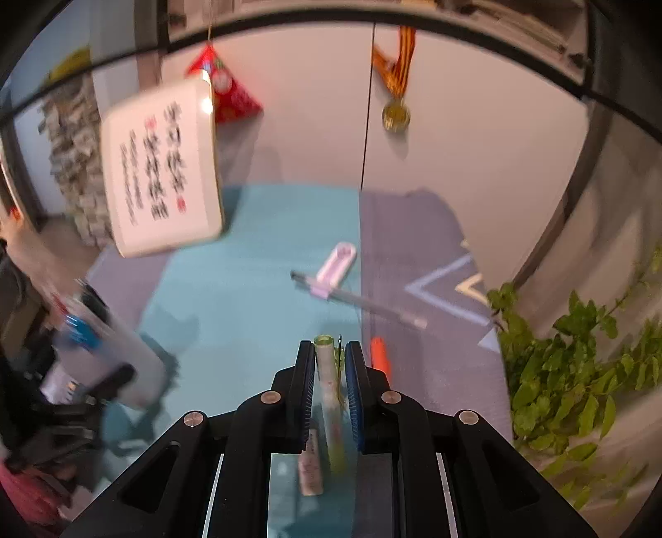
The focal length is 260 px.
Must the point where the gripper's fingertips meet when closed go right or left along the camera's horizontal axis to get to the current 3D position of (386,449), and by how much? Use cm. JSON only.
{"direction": "right", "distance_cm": 1.7}

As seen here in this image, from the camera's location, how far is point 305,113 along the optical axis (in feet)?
1.505

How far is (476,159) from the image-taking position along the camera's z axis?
452 millimetres

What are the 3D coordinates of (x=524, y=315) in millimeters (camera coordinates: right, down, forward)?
(686, 114, 695)

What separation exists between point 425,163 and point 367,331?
44.1 centimetres

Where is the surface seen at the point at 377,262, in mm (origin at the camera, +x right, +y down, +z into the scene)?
(58, -25, 303)

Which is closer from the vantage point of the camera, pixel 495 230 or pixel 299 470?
pixel 299 470

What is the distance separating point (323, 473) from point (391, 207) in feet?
1.186

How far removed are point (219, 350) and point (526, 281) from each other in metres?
0.906

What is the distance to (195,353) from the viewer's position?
22.1cm

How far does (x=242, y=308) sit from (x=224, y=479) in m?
0.226

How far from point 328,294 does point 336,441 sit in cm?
16.0

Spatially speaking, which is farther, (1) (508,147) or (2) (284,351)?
(1) (508,147)

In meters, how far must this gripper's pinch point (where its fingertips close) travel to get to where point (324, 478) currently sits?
0.117

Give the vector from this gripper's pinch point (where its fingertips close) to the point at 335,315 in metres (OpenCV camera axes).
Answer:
(0.005, -0.003, 0.126)

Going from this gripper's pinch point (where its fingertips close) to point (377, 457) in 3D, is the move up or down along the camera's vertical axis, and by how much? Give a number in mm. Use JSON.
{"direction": "down", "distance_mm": 103}

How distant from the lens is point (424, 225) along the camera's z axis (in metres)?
0.354

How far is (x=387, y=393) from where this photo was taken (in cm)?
7.9

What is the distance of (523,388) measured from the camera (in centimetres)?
27.3

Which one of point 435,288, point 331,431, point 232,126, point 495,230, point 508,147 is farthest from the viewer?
point 495,230

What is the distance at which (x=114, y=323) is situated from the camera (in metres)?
0.141

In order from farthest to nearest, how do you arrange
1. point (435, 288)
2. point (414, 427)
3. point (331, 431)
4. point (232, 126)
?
1. point (232, 126)
2. point (435, 288)
3. point (331, 431)
4. point (414, 427)

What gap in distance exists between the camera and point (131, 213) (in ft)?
0.915

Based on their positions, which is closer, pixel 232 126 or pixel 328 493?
pixel 328 493

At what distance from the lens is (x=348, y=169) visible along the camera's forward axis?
550 mm

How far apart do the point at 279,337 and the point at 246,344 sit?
0.033 m

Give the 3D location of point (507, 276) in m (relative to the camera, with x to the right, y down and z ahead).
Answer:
(0.578, -0.021, 0.676)
